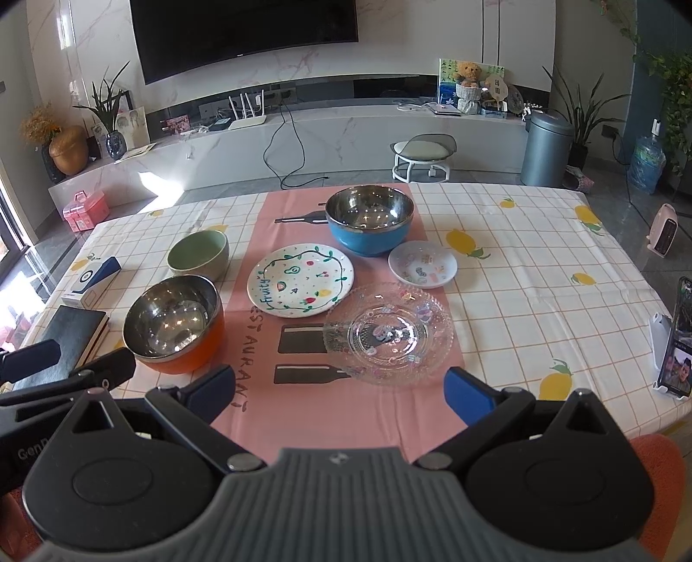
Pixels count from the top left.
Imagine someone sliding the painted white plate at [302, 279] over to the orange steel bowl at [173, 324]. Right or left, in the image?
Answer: left
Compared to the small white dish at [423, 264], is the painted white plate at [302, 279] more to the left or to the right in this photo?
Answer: left
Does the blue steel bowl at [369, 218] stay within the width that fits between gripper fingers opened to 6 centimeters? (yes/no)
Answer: no
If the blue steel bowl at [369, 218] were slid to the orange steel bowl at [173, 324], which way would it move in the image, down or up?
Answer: down
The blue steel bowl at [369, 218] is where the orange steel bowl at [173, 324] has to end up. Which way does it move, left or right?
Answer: right
